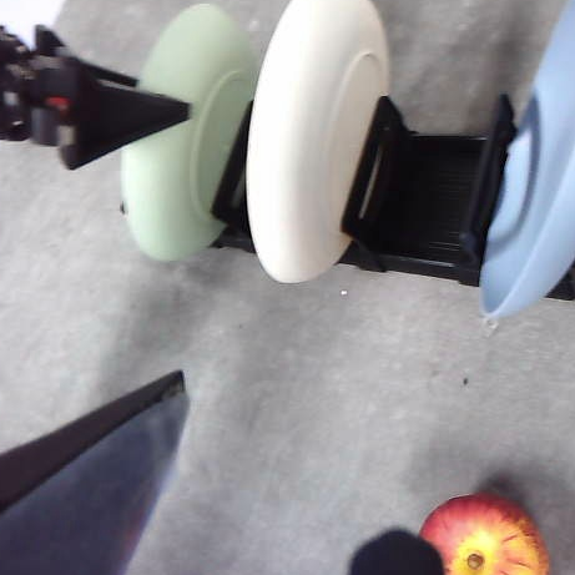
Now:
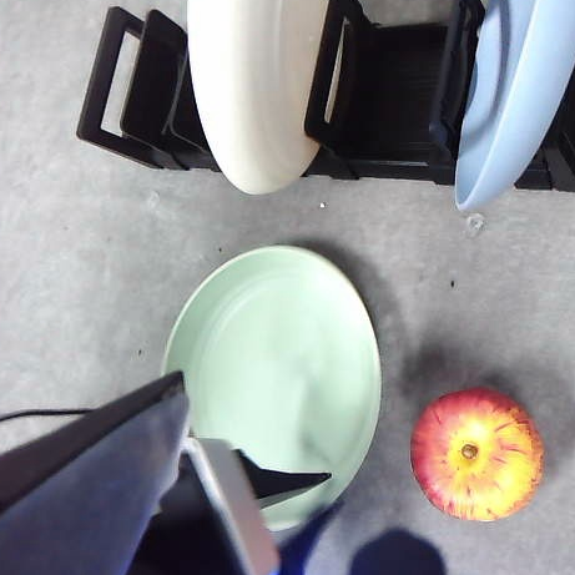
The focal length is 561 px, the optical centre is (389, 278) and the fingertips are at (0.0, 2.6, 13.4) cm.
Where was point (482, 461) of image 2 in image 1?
[487, 573]
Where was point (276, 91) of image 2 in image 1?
[321, 190]
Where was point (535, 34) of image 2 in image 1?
out of view
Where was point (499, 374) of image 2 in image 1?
[508, 480]
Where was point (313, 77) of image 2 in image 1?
[353, 179]
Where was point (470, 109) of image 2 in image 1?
[498, 217]
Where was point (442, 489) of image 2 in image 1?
out of view
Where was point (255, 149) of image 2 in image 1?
[292, 239]
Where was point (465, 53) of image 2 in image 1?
[497, 166]
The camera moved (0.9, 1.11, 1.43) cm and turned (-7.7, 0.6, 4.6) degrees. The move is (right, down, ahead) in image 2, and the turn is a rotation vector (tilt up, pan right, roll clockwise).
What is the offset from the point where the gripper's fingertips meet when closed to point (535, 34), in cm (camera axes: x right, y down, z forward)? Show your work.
In image 1: out of view, so can't triangulate
Depth: about 20.1 cm
Right of the camera = (x - centre x) * depth / focal length = (535 - 389) * 20.1 / 561 = 5.2 cm
Down from the camera = (y - centre y) * depth / focal length = (34 - 278) * 20.1 / 561 = -8.7 cm
From the fingertips = (right, down, depth) - fingertips = (5.2, -8.7, 20.1) - (0.0, 2.6, 13.4) = (5.2, -11.3, 6.7) cm
If I closed now, would that point be between the fingertips? no
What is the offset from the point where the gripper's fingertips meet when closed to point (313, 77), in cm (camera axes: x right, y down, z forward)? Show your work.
In image 1: (353, 179)
Lens distortion: small
Without the rotation = (353, 179) rotated by (7.7, -0.6, -4.6) degrees = (335, 102)
Disparity in y = 102 - 77 = 25 px
Pixels from centre = 102 - 278 = -176 px
Depth = (focal length * move down - pixels from centre * move ahead) / disparity = (561 * 1.11 - (-176) * 1.43) / 25 = (622.71 - (-251.68)) / 25 = 874.39 / 25 = 35.0 cm
Right of the camera = (x - centre x) * depth / focal length = (313 - 389) * 35.0 / 561 = -4.7 cm
Down from the camera = (y - centre y) * depth / focal length = (77 - 278) * 35.0 / 561 = -12.5 cm
From the fingertips = (right, down, depth) - fingertips = (-4.7, -12.5, 35.0) - (0.0, 2.6, 13.4) = (-4.7, -15.1, 21.6) cm
If I closed now, would that point be between the fingertips? no
